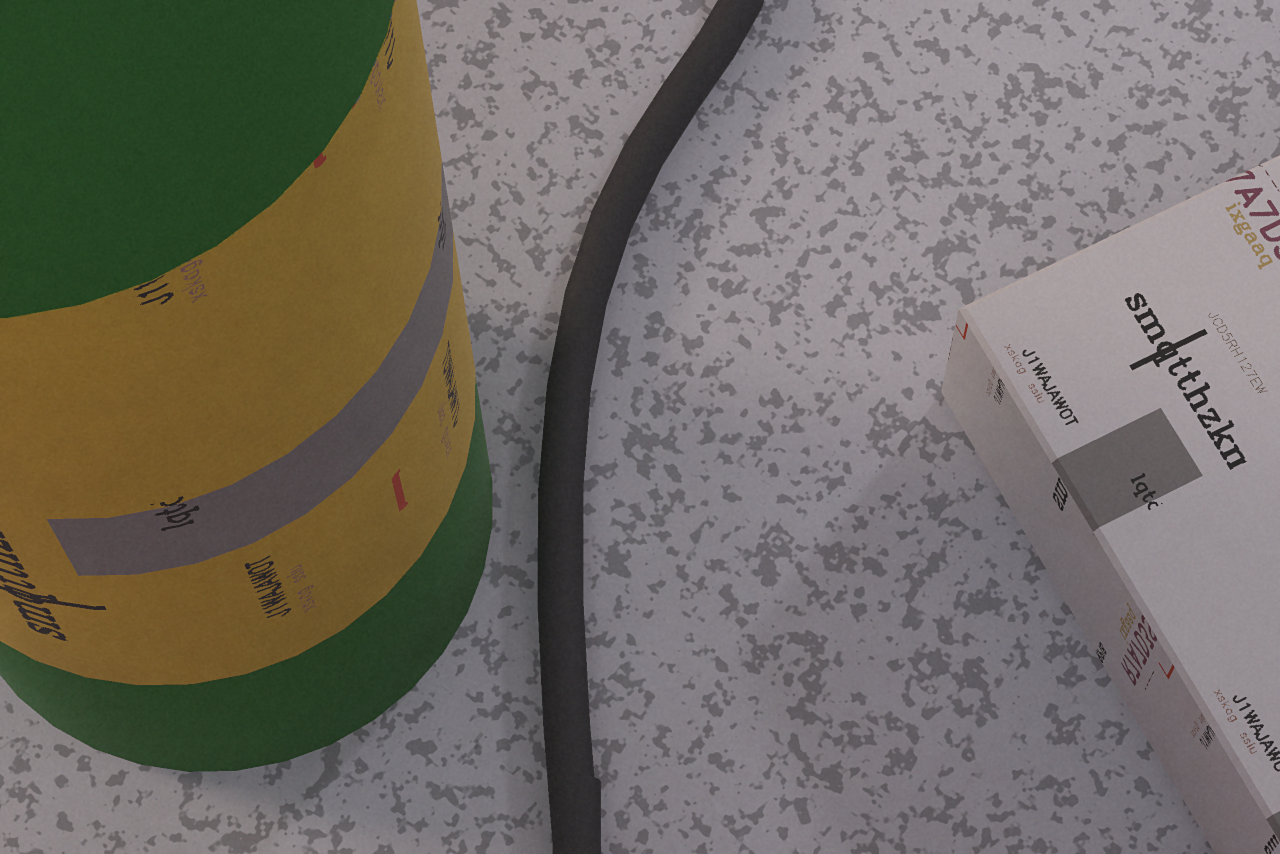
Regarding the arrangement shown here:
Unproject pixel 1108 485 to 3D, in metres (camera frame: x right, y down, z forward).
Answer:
(0.060, 0.008, 0.389)

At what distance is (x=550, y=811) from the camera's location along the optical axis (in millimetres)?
401

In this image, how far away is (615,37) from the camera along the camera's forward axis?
44.9cm

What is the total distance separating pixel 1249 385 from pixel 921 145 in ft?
0.232

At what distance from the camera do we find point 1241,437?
0.391 meters

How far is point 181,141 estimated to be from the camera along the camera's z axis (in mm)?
252

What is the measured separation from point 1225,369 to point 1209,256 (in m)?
0.016

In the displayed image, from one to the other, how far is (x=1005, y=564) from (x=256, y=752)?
0.106m

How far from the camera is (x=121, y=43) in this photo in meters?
0.235

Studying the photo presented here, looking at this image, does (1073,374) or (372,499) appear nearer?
(372,499)

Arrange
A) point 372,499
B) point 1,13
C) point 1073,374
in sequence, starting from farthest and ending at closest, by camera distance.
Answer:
point 1073,374, point 372,499, point 1,13

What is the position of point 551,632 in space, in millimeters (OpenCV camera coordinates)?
(-12, 28, 408)

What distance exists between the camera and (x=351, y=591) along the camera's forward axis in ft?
1.195

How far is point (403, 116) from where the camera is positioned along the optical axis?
0.964 ft

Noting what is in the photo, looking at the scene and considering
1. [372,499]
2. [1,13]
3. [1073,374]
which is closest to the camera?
[1,13]

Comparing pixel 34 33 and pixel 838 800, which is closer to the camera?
pixel 34 33

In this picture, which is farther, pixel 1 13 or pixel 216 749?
pixel 216 749

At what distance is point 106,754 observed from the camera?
0.408m

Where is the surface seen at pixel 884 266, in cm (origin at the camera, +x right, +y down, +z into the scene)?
(3.5, -2.3, 43.4)

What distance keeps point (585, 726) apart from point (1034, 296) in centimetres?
8.3

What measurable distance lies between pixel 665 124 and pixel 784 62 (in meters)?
0.023

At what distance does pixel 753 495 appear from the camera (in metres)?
0.421

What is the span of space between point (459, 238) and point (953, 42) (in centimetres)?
7.9
